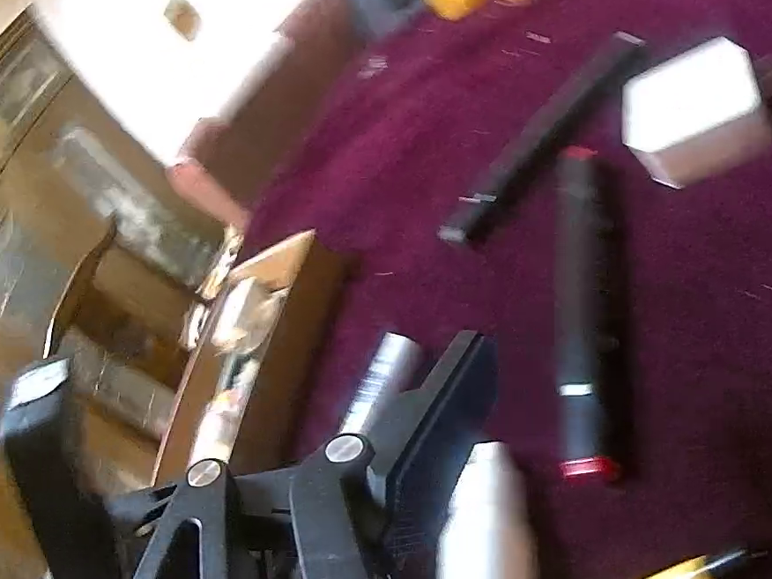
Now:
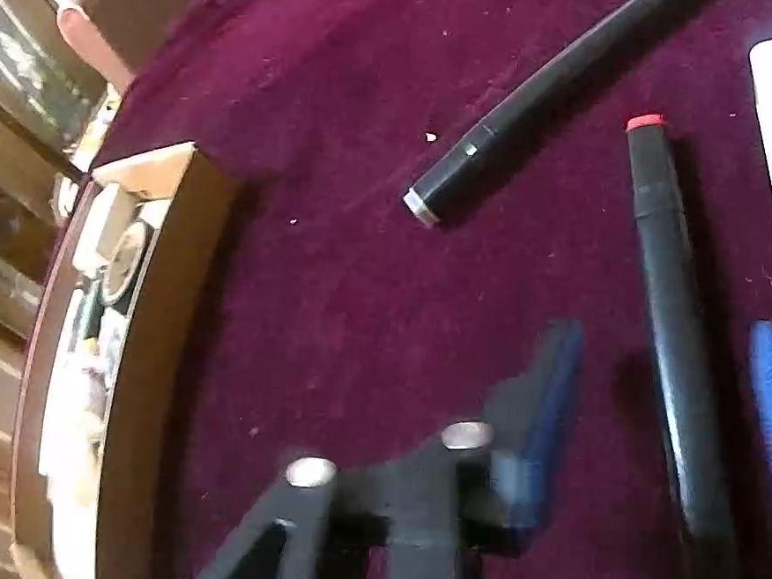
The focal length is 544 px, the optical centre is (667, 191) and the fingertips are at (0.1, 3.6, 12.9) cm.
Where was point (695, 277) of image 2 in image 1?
[601, 249]
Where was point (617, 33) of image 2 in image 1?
[572, 103]
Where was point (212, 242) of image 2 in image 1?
[324, 309]
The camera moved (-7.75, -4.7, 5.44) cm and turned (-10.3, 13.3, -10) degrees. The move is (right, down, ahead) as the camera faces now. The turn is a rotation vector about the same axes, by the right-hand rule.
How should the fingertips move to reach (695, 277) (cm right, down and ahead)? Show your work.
In image 1: (601, 249)
Lens distortion: small
With the camera's turn undone = (601, 249) rotated by (10.3, -13.3, 10) degrees = (466, 127)
Disparity in x = 466 - 695 = -229 px
Pixels from centre = 466 - 667 = -201 px
Depth = (focal length × move right - pixels from centre × move ahead) / disparity = (544 × (-7.75) - (-201) × 5.44) / (-229) = (-4216 - (-1093.44)) / (-229) = -3122.56 / (-229) = 13.6 cm
Right of the camera = (x - centre x) × depth / focal length = (695 - 667) × 13.6 / 544 = 0.7 cm
Down from the camera = (y - centre y) × depth / focal length = (277 - 191) × 13.6 / 544 = 2.1 cm
From the fingertips = (right, down, depth) - fingertips = (0.7, 2.1, 13.6) - (0.1, 3.6, 12.9) = (0.6, -1.5, 0.7) cm
Between the fingers? maybe
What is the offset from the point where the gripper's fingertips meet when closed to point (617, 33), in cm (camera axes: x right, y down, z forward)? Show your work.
In image 1: (572, 103)
Lens distortion: small
With the camera's turn undone = (572, 103) rotated by (10.3, -13.3, 10) degrees = (454, -41)
Disparity in x = 454 - 617 = -163 px
Pixels from centre = 454 - 667 = -213 px
Depth = (focal length × move right - pixels from centre × move ahead) / disparity = (544 × (-7.75) - (-213) × 5.44) / (-163) = (-4216 - (-1158.72)) / (-163) = -3057.28 / (-163) = 18.8 cm
Right of the camera ≈ -1.8 cm
Down from the camera ≈ -5.6 cm
From the fingertips = (right, down, depth) - fingertips = (-1.8, -5.6, 18.8) - (0.1, 3.6, 12.9) = (-1.9, -9.2, 5.9) cm
Between the fingers? no
